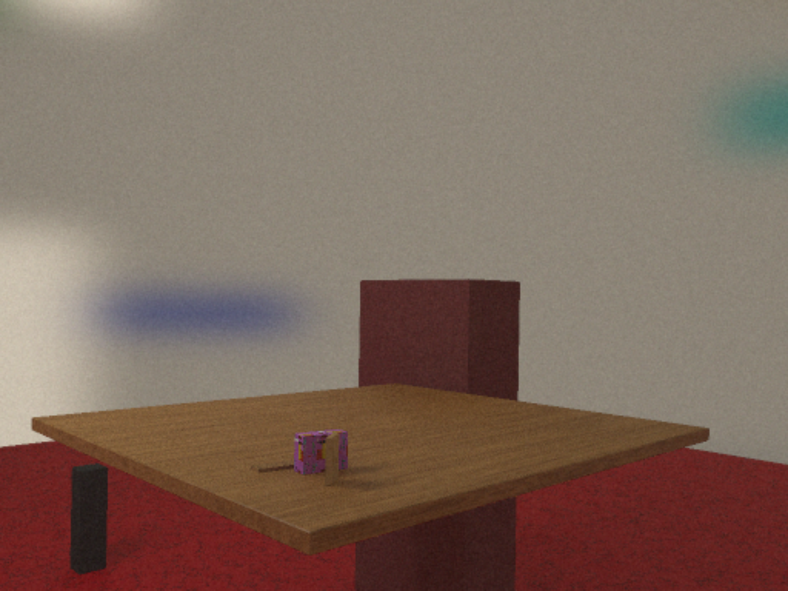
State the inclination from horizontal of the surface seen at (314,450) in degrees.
90 degrees
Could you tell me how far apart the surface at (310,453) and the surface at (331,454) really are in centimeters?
8.5 centimetres
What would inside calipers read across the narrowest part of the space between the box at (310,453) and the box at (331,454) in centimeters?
4.4 centimetres
